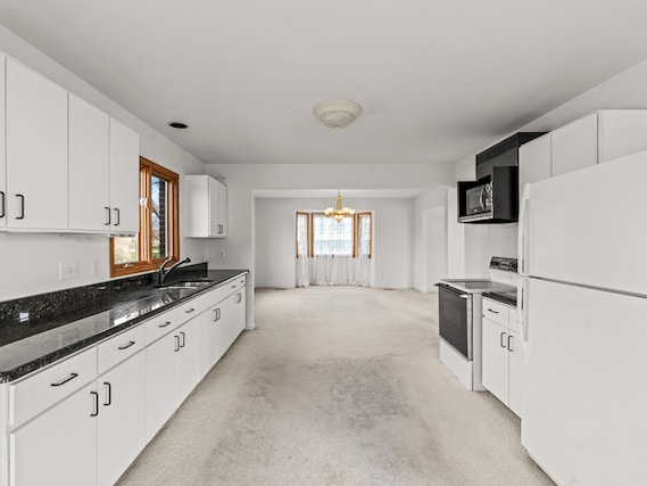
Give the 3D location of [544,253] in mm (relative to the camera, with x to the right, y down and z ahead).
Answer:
(1213, 56, 2040)

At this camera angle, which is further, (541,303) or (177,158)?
(177,158)

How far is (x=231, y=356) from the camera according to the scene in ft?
13.2

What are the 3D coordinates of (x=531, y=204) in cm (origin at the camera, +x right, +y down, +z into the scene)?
(122, -23, 216)

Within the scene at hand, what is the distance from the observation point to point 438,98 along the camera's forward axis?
116 inches

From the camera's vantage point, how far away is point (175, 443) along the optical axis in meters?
2.31

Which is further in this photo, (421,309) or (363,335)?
(421,309)

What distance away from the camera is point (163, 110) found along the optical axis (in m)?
3.14

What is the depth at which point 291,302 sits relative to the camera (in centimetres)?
744

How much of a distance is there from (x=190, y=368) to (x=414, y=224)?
7406mm

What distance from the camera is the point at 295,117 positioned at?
11.0 feet

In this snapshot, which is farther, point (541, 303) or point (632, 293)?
point (541, 303)

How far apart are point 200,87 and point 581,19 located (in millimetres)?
2372

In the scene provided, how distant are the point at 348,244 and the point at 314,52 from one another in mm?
7655

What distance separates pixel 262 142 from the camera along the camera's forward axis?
13.6 ft

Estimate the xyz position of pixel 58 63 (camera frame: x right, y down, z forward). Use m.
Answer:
(-1.72, -1.16, 2.28)

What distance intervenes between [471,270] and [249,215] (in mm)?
3147

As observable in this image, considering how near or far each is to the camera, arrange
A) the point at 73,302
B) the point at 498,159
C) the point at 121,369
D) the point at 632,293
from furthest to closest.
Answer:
the point at 498,159
the point at 73,302
the point at 121,369
the point at 632,293

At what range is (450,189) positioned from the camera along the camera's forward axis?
17.7 ft

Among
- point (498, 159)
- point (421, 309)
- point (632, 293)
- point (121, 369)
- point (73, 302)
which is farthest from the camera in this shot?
point (421, 309)

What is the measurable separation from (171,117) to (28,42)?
131 cm

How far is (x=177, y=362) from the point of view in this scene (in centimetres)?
259

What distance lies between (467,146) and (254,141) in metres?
2.56
